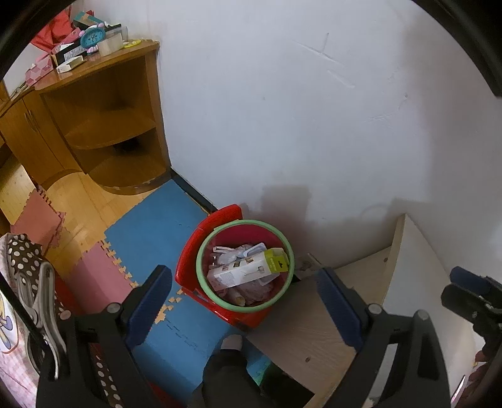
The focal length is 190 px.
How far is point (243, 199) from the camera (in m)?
0.722
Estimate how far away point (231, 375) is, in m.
0.481
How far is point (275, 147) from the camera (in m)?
0.445
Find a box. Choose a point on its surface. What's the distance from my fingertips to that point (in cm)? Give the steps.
Where the fingertips would meet: pixel (242, 263), depth ≈ 13.1 cm
Box: pixel (270, 261), depth ≈ 47.4 cm
Forward = object depth − fingertip depth = 47.4 − 13.1 = 34.3 cm
Right of the fingertips ≈ 7.1 cm
Down from the fingertips ≈ 8.7 cm
Total distance = √(forward² + right² + down²) = √(34.3² + 7.1² + 8.7²) = 36.1 cm
